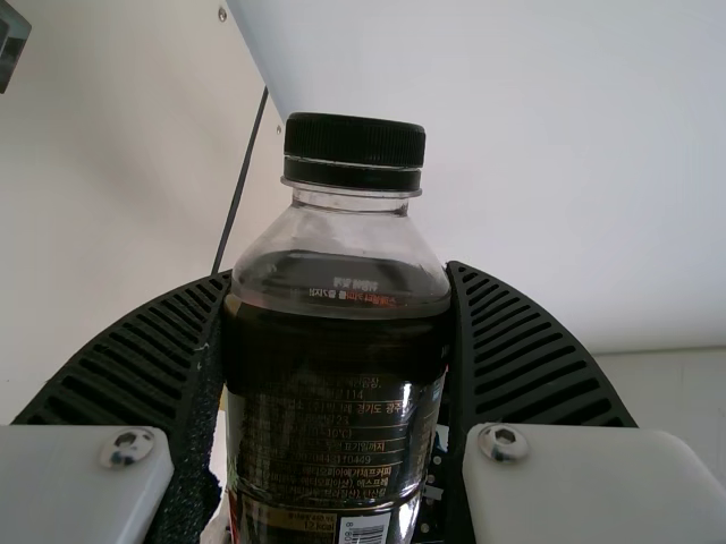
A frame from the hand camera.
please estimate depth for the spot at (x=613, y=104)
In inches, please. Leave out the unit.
23.5
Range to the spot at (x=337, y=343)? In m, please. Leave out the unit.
0.095
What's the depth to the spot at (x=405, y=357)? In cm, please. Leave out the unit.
10.0
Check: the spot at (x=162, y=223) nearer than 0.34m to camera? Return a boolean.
False
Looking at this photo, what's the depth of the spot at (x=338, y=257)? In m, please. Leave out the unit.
0.103
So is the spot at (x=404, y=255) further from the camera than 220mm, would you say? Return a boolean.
False
